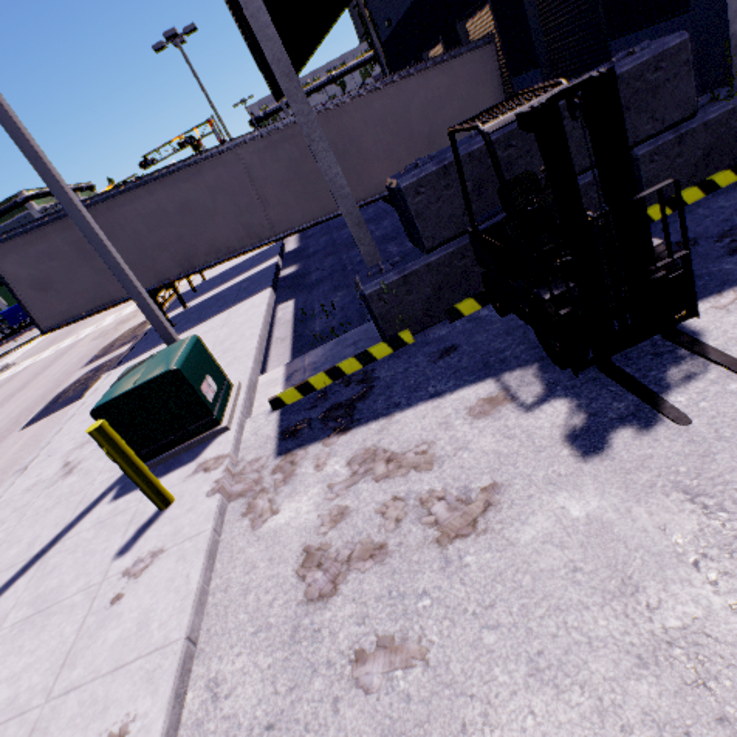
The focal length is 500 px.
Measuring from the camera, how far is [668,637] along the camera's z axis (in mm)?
2286

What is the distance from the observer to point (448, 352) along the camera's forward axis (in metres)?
6.07

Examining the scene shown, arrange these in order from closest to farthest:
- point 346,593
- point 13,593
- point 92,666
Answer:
1. point 346,593
2. point 92,666
3. point 13,593

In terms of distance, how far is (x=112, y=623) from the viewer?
13.9 ft

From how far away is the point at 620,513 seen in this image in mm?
3015

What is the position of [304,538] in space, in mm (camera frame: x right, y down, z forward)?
(-555, 1499, 4272)

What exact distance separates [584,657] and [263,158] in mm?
14682

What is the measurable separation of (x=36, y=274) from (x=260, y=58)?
912 cm

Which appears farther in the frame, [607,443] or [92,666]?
[92,666]

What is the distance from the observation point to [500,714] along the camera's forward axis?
2337 mm

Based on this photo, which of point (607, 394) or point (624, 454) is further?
point (607, 394)

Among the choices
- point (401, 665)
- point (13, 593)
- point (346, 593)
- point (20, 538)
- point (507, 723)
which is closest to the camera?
point (507, 723)

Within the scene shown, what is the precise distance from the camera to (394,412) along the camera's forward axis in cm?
542

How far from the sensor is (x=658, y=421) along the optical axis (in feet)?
11.6

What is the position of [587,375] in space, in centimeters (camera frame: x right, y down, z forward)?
(199, 7, 439)

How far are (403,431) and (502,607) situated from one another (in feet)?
7.73

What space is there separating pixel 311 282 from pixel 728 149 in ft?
35.0

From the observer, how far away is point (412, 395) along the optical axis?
5.56 meters

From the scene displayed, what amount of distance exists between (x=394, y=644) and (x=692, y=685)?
5.28 ft

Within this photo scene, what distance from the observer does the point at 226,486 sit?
219 inches

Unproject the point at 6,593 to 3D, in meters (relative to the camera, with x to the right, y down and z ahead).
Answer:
(-4.09, 2.58, 5.64)

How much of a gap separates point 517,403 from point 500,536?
155 centimetres

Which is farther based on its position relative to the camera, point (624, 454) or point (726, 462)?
point (624, 454)
